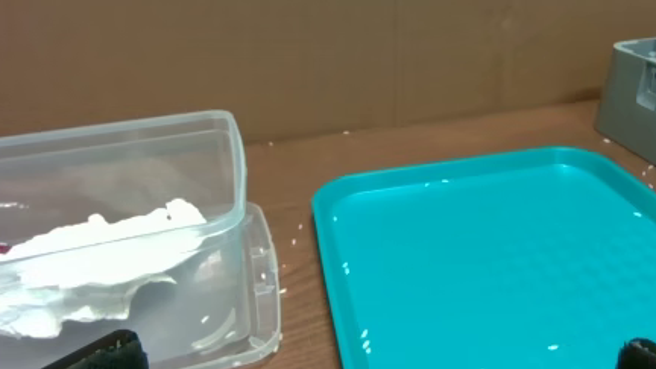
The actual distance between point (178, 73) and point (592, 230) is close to 45.8 cm.
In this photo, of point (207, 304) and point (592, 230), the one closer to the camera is point (207, 304).
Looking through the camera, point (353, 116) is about 62.2 cm away.
